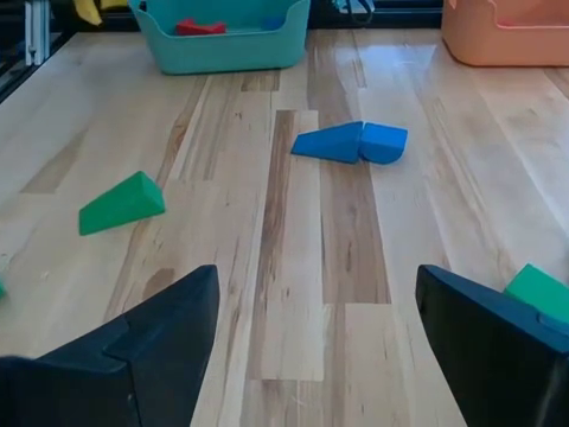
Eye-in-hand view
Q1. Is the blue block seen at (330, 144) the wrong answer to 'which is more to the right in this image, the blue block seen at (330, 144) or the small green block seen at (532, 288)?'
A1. yes

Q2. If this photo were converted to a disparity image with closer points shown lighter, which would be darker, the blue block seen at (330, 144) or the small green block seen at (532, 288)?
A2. the blue block

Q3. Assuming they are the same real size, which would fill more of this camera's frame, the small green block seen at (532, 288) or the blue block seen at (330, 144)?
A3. the small green block

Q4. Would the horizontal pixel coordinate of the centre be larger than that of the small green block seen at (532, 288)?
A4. no

